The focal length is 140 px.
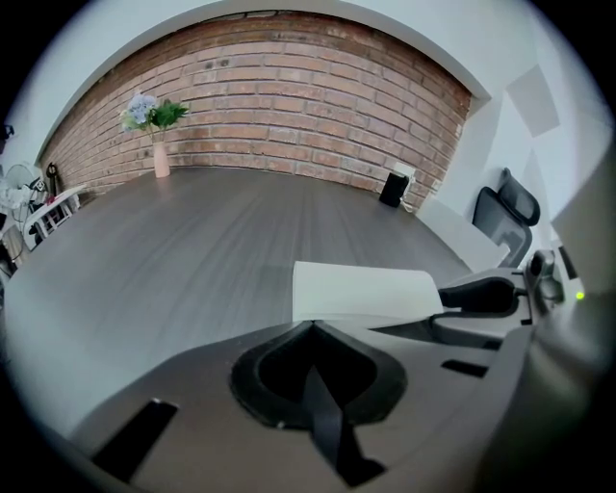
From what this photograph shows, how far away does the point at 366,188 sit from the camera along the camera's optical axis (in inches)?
23.56

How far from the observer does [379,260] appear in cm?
21.5

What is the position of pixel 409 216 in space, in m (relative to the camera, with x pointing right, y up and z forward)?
(0.360, 0.110, 0.457)

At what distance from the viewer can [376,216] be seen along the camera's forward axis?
369 millimetres

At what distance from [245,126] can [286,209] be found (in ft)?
1.503

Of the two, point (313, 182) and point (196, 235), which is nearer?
point (196, 235)

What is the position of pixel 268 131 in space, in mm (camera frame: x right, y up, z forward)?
(-159, 440, 456)

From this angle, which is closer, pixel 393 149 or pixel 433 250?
pixel 433 250

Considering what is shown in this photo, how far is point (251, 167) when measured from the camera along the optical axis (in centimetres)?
53.6

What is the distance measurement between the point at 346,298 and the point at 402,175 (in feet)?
1.678

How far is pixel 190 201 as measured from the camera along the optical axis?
0.253 meters

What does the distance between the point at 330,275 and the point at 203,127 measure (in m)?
0.744

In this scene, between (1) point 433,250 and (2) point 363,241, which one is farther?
(1) point 433,250

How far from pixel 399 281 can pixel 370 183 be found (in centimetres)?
57.5

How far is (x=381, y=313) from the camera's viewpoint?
4.66 inches

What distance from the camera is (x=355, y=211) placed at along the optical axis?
0.360m

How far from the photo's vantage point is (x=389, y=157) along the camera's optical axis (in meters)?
0.512
